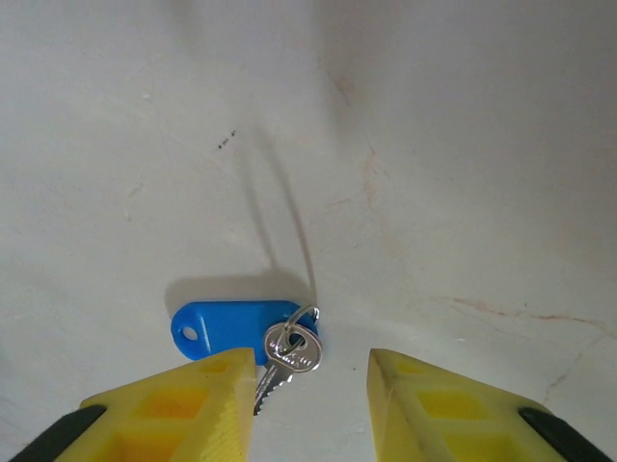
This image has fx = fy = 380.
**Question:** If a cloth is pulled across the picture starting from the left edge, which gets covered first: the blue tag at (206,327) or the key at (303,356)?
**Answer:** the blue tag

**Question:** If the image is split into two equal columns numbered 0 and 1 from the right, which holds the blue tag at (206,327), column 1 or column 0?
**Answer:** column 1

